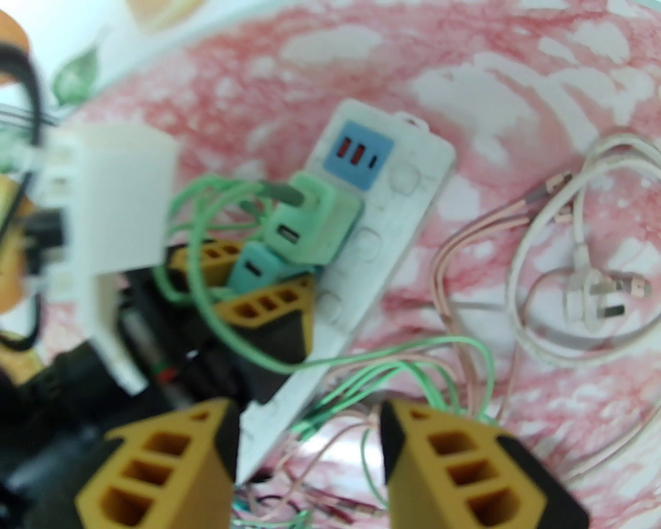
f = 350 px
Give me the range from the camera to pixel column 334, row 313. 7.7 inches
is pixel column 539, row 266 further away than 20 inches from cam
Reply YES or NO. NO
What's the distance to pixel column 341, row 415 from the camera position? 8.7 inches
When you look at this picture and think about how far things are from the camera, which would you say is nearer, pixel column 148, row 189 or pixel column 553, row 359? Pixel column 148, row 189
